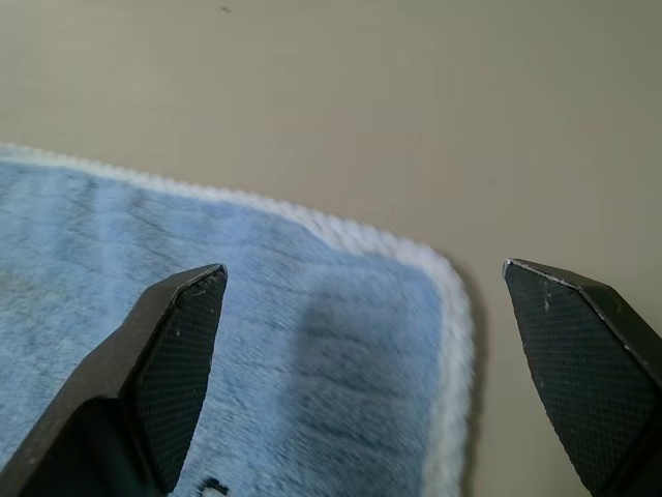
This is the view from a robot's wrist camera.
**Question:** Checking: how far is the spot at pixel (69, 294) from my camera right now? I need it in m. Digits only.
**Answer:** 0.139

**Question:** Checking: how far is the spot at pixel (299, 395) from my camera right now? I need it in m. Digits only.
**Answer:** 0.106

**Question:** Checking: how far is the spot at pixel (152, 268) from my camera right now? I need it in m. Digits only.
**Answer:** 0.138

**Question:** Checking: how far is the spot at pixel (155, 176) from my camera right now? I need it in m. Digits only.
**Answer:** 0.169

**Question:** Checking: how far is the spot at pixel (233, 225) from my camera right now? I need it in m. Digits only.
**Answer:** 0.142

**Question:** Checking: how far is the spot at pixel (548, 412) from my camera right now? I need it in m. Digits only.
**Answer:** 0.081

